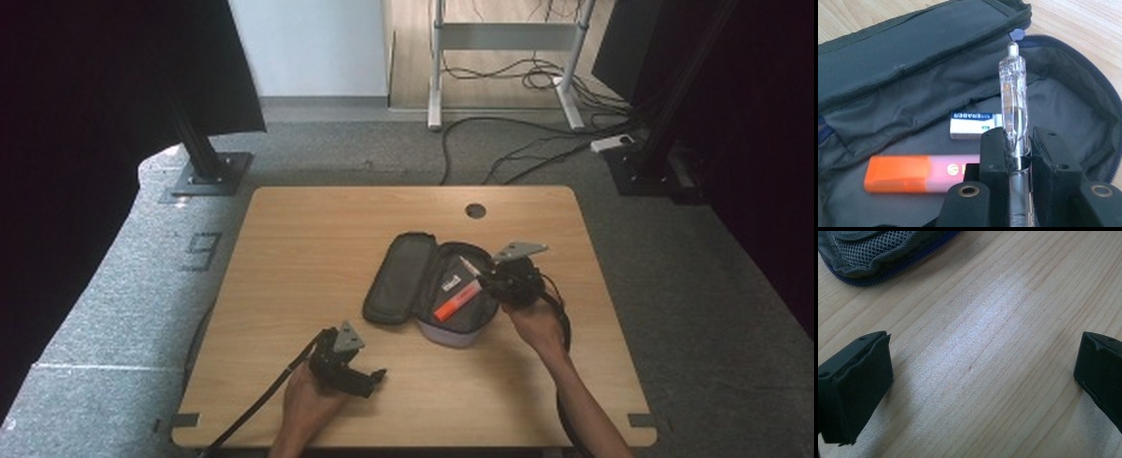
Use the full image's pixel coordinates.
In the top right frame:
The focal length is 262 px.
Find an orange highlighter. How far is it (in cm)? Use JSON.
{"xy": [915, 173], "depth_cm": 16.7}
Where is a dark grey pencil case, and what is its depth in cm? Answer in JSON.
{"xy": [921, 67], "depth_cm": 19.6}
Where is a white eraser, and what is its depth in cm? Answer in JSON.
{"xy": [976, 123], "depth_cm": 19.3}
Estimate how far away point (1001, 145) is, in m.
0.089
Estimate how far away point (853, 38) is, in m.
0.237
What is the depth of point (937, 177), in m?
0.167
